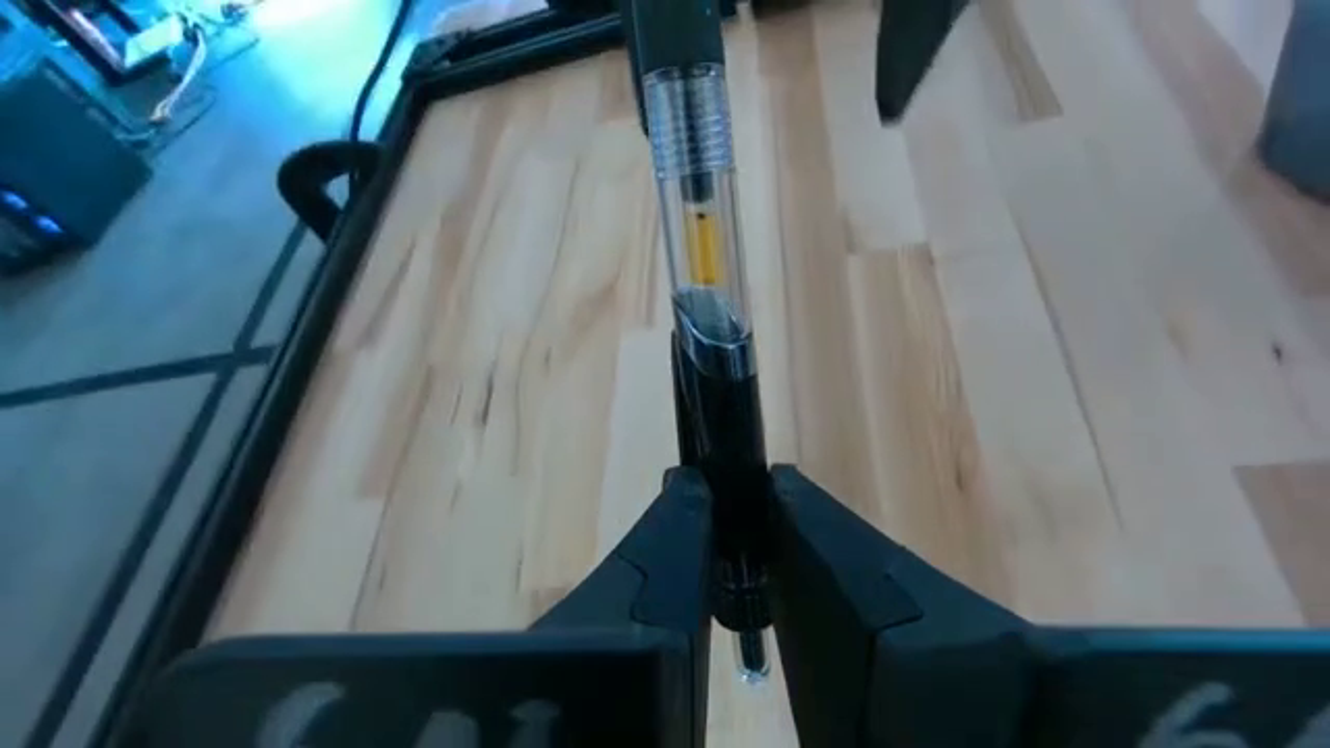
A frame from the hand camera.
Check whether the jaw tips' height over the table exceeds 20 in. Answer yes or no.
no
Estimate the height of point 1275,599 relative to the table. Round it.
0 in
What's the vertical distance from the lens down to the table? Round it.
11 in
